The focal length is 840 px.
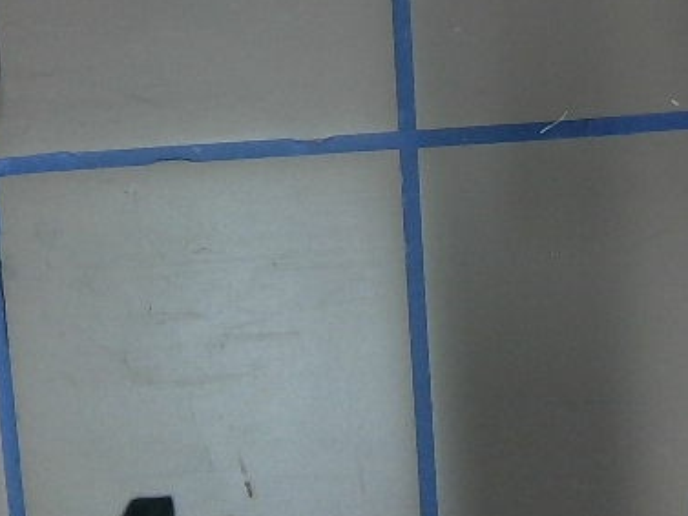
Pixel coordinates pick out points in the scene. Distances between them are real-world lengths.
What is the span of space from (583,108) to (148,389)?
11.45 inches

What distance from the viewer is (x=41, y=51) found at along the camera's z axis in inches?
18.56

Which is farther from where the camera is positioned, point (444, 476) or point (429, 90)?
point (444, 476)

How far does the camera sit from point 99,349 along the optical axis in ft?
1.615

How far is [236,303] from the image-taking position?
1.581 feet

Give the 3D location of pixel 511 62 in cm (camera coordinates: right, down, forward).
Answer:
(9.1, -10.6, 45.0)

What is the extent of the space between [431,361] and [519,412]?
0.186ft

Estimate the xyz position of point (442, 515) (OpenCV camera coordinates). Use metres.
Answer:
(0.056, 0.146, 0.489)

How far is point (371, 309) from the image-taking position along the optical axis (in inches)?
18.73

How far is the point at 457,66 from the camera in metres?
0.453

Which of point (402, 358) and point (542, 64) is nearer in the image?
point (542, 64)

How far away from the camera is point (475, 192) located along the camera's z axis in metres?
0.462

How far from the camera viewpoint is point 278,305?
48.0 cm

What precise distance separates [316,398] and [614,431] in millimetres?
167

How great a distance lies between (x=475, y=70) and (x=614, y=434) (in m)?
0.217

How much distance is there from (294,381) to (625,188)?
0.213 m

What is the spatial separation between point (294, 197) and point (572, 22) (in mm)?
179

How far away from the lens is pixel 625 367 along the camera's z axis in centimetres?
46.8

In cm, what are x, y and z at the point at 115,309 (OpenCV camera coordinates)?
(-13.0, 2.9, 48.8)

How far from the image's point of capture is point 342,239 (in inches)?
18.57

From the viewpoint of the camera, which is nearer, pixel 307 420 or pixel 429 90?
pixel 429 90
